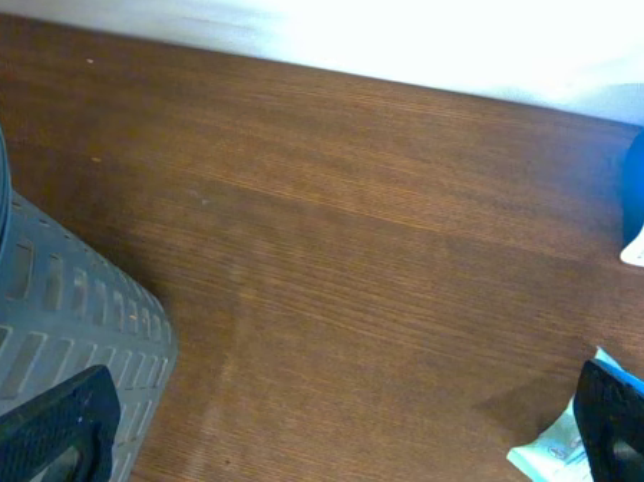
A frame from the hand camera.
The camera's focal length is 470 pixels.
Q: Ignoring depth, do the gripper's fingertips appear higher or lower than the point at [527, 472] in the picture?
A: Higher.
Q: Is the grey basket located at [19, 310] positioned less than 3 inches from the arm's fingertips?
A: No.
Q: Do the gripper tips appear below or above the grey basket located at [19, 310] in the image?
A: Below.
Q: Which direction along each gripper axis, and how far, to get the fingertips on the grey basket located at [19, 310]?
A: Left: 5.2 inches, down: 1.6 inches, forward: 3.2 inches.
